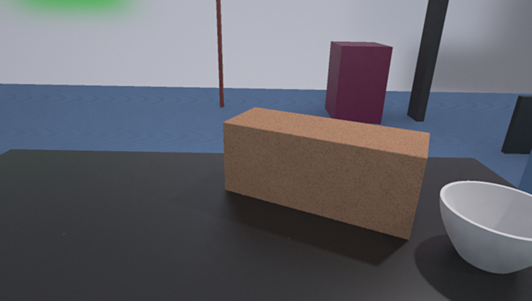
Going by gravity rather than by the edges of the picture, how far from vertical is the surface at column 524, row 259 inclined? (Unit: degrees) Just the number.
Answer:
23
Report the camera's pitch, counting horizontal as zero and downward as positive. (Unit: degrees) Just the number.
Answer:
22
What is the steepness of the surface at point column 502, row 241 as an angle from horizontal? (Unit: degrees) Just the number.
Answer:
81
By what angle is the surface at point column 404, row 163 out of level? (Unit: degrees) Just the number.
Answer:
90
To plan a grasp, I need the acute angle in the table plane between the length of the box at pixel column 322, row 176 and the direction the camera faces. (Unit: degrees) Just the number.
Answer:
64
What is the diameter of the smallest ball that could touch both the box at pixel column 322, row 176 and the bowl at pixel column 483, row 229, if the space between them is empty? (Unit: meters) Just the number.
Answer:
0.021
